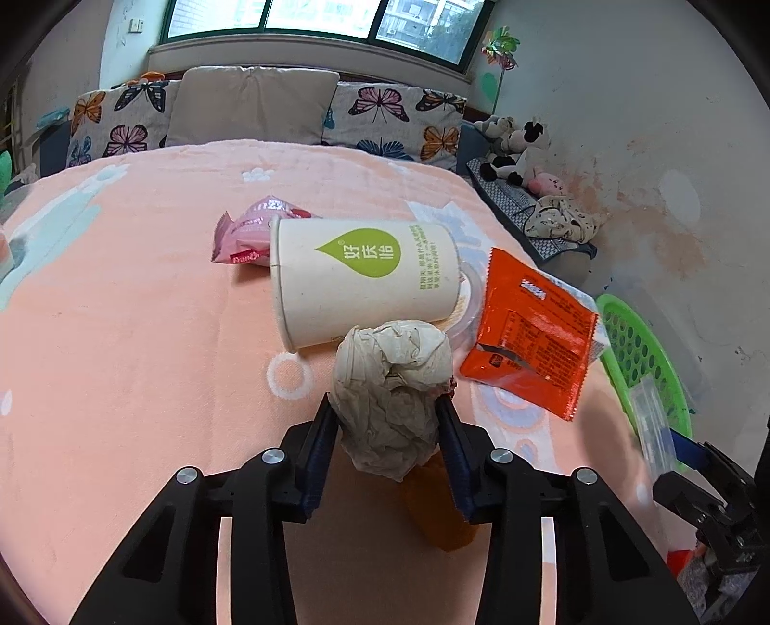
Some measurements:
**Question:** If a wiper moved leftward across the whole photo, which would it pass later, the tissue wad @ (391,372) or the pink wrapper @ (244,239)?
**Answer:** the pink wrapper

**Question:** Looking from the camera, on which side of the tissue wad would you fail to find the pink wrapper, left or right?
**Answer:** right

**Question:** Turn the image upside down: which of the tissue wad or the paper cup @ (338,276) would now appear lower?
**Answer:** the paper cup

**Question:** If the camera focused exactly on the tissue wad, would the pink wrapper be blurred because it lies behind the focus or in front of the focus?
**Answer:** behind the focus

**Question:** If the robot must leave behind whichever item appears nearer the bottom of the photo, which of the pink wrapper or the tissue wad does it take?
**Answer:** the pink wrapper

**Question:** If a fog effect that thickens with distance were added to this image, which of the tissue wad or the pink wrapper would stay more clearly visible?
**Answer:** the tissue wad

